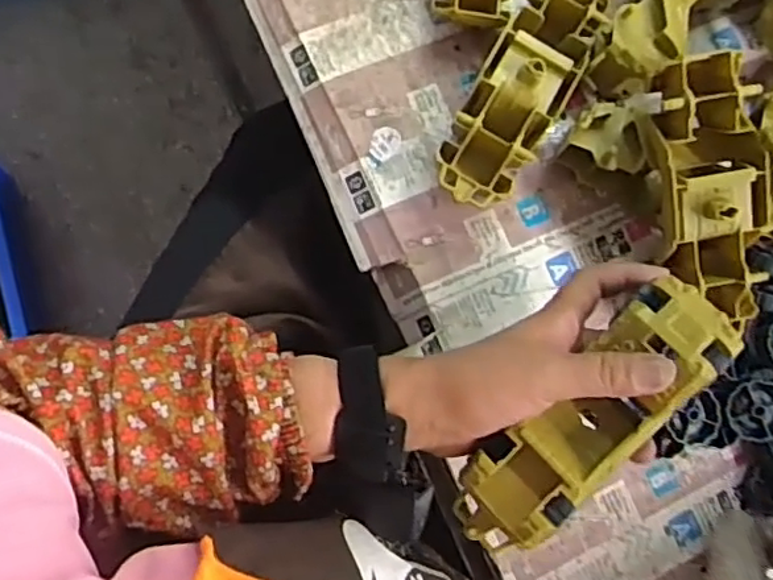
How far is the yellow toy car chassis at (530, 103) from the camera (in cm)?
49.6
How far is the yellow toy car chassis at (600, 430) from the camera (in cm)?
40.3
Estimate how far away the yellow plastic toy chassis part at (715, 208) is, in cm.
46.0
